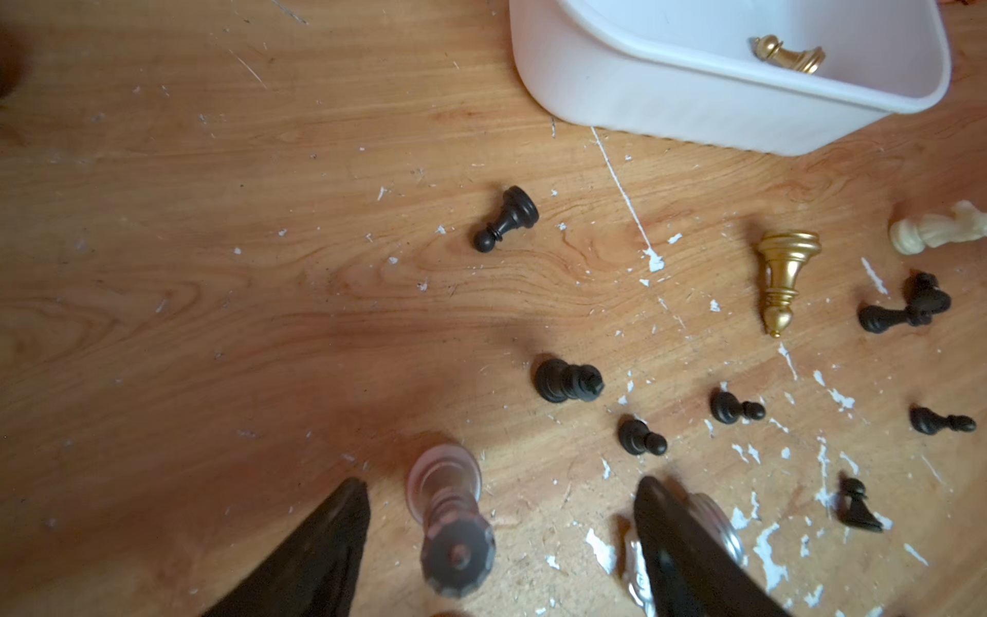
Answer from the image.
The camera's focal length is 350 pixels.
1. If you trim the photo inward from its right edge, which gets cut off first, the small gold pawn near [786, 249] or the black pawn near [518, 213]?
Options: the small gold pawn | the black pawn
the small gold pawn
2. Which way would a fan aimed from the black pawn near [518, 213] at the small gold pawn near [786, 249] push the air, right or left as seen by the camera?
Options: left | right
right
